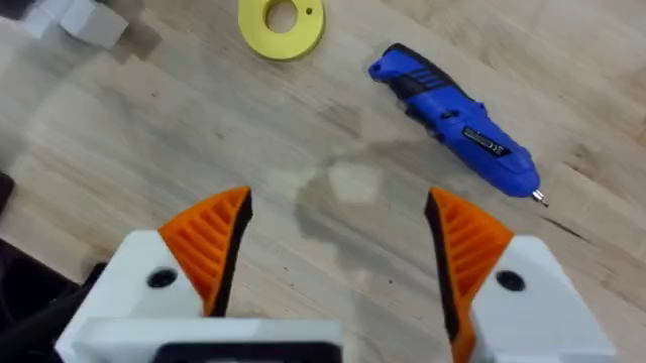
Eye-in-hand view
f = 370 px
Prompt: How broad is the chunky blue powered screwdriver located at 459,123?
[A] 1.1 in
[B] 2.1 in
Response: B

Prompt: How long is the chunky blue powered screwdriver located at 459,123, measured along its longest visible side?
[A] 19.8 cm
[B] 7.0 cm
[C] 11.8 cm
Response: A

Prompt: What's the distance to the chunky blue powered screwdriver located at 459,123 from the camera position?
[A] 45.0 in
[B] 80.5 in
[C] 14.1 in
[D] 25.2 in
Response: C

